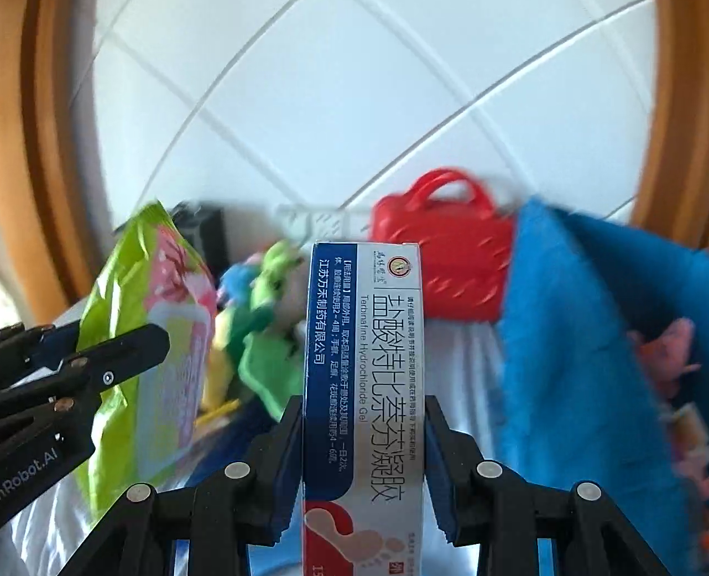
Prompt: Can you tell me whether the red plastic case near column 442, row 265 or the spot at column 155, row 320 is closer to the camera?
Response: the spot at column 155, row 320

Prompt: distance from camera to the blue fabric bin near column 619, row 359 (m)?
Response: about 0.163 m

Prompt: Could you figure out which of the spot at column 336, row 442 and the spot at column 78, row 307 is farther away?
Response: the spot at column 78, row 307

Prompt: Tell me which of the spot at column 598, row 440 and the spot at column 88, row 248 sits nearer to the lens.
Response: the spot at column 598, row 440

